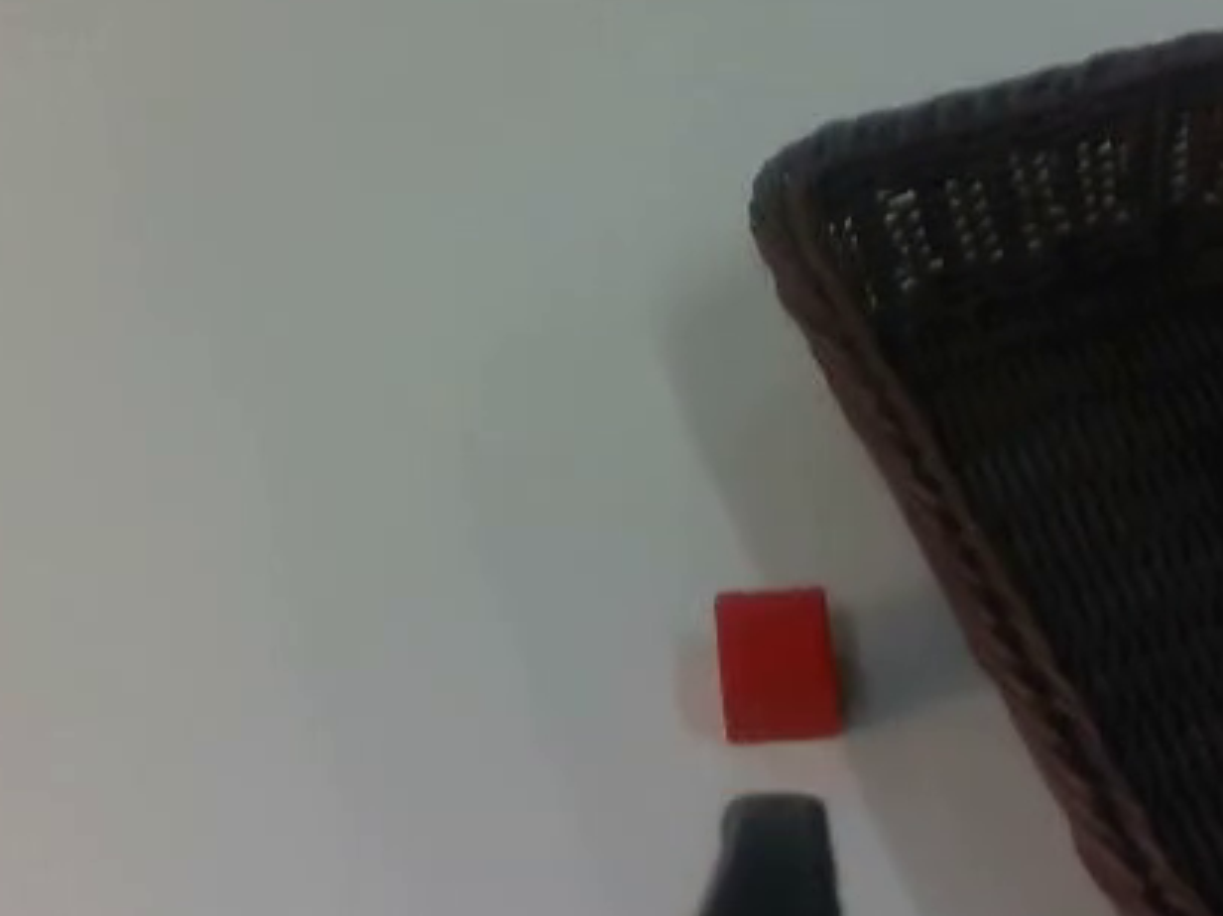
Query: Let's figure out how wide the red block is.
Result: 2.8 cm
